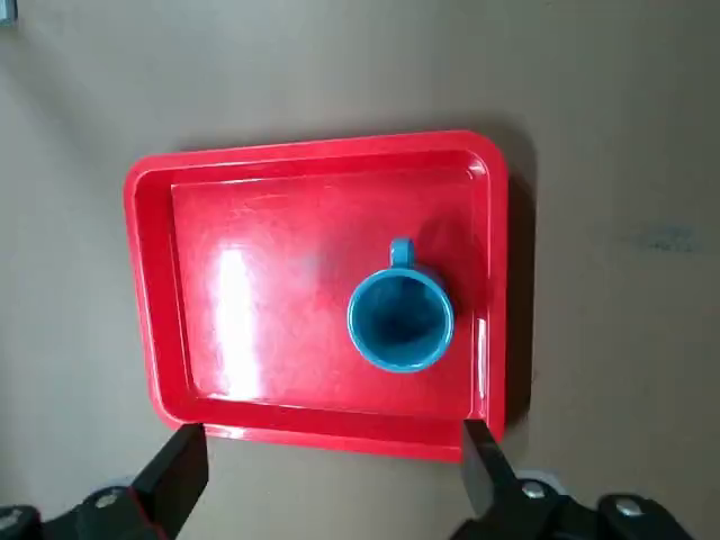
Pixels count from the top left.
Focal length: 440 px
Q: Want to know: the red tray at 260,304 or the blue cup at 398,318, nearer the gripper tips?
A: the blue cup
